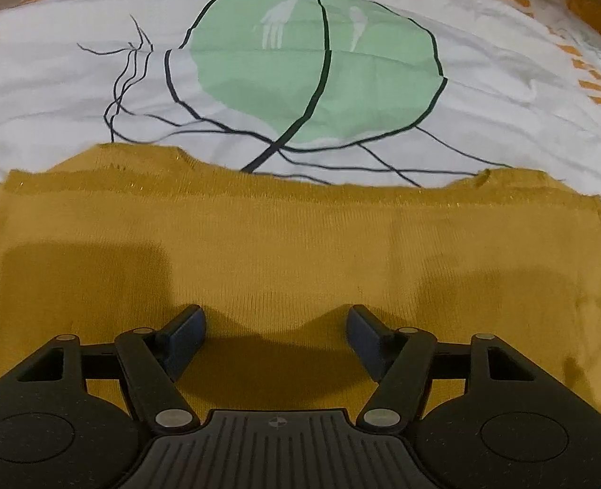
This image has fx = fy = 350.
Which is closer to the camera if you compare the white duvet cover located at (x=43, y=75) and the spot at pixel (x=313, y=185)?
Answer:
spot at pixel (x=313, y=185)
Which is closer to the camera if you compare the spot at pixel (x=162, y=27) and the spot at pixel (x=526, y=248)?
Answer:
spot at pixel (x=526, y=248)
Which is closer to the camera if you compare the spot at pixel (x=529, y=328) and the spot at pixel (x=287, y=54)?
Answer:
spot at pixel (x=529, y=328)
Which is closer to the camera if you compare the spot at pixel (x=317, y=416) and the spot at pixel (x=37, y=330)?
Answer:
spot at pixel (x=317, y=416)
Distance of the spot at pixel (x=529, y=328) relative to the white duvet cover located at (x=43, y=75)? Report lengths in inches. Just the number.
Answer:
16.0
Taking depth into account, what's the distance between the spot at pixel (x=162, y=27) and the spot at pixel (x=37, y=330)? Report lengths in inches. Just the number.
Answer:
11.1
